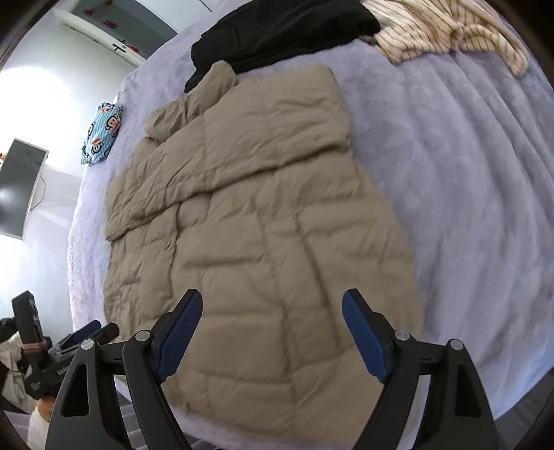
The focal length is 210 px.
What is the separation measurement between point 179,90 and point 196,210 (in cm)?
48.2

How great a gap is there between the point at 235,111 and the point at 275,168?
0.403 ft

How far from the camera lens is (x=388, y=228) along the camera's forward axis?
0.171 metres

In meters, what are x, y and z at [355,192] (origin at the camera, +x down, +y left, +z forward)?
(-0.041, -0.079, 0.188)

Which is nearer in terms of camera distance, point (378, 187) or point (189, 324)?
point (189, 324)

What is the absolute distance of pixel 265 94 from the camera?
26.6cm

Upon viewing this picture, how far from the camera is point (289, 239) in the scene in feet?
0.645

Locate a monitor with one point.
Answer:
[17,193]

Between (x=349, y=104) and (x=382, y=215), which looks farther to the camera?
(x=349, y=104)

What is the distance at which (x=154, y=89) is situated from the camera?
58.2 cm

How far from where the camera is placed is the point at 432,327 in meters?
0.153

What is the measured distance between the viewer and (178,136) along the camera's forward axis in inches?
12.62

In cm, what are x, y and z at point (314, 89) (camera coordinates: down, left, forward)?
(-19.6, -5.7, 23.1)

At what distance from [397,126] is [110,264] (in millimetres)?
560

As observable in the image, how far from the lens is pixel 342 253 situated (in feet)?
0.584

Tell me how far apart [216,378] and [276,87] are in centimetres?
39.3

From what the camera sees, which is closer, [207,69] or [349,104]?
[349,104]

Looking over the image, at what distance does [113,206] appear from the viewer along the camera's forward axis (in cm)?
39.0
